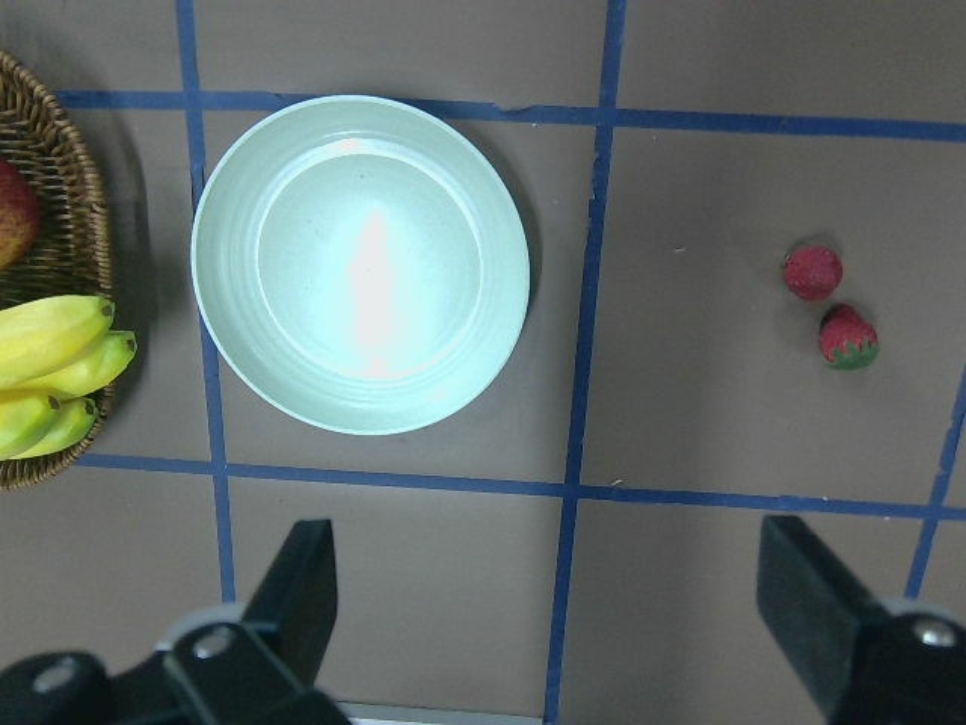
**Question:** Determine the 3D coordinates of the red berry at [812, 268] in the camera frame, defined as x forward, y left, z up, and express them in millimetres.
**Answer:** (400, -180, 52)

